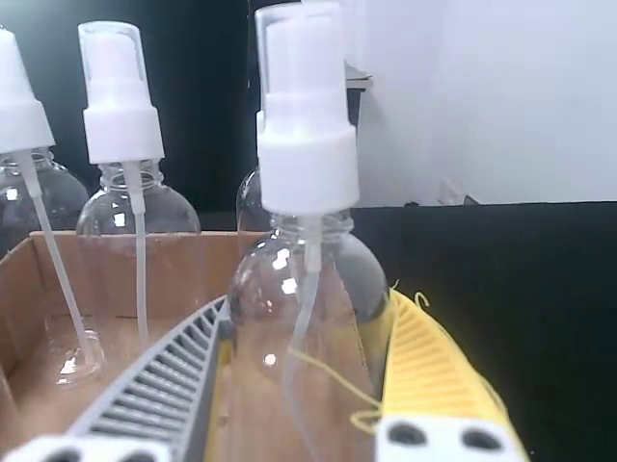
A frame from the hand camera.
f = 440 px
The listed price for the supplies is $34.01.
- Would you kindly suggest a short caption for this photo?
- Clear spray bottles and a robot gripper
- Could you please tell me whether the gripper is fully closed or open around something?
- The gripper is partly open, with its fingers apart around an object.
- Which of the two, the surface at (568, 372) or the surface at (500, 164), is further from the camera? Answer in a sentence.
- That's the surface at (500, 164).
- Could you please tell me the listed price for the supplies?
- $34.01
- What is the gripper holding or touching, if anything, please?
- A clear bottle with a white spray top
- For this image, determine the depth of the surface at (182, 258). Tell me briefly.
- Approximately 6.6 inches.
